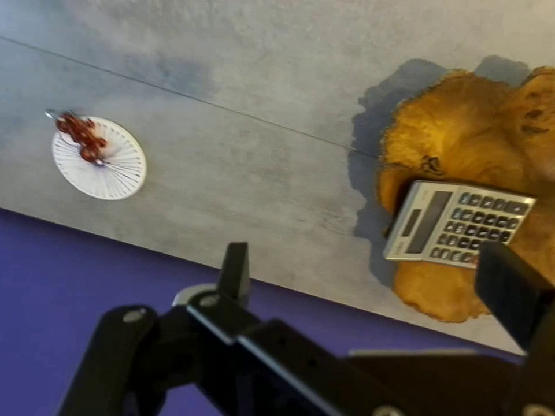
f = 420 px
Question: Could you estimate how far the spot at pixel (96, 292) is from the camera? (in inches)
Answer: 20.8in

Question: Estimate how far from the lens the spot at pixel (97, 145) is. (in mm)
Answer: 476mm

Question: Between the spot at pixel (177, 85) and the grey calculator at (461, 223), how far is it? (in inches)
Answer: 12.9in

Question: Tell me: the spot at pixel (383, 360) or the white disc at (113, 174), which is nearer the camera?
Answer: the spot at pixel (383, 360)

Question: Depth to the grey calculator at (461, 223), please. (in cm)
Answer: 44.5cm

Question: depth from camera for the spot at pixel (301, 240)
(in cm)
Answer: 52.9cm

